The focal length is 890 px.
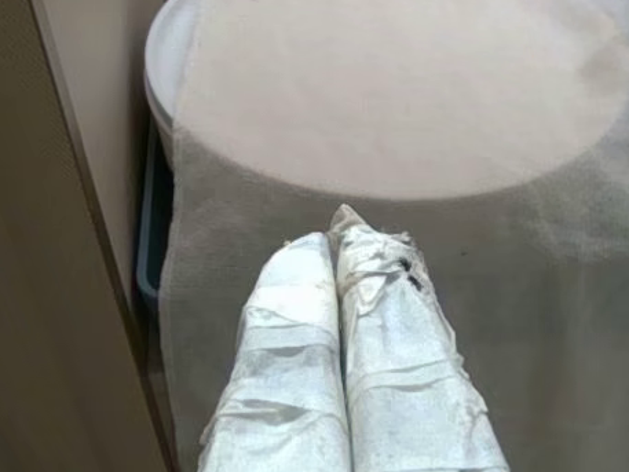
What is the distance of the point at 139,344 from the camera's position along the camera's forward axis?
1.257 ft

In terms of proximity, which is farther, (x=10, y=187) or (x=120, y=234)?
(x=120, y=234)

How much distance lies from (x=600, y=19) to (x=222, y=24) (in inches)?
7.68

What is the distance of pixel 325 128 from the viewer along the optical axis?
406 mm

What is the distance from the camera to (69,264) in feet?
1.13

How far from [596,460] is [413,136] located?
0.20 metres

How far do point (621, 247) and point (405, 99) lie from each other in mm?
118

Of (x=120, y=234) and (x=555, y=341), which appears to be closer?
(x=120, y=234)

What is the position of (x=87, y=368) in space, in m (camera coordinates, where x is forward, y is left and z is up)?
(0.384, 0.101, -0.059)

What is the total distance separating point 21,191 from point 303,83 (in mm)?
161

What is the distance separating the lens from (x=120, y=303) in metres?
0.36

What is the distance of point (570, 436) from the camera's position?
1.495 ft

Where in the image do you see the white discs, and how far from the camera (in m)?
(397,66), 0.442 m

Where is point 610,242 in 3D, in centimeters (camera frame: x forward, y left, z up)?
(39.2, -12.7, -0.4)

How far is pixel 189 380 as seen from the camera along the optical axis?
411 millimetres

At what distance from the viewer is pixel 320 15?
47.2 centimetres

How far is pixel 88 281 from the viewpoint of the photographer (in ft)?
1.15

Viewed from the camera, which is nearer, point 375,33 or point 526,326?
point 526,326
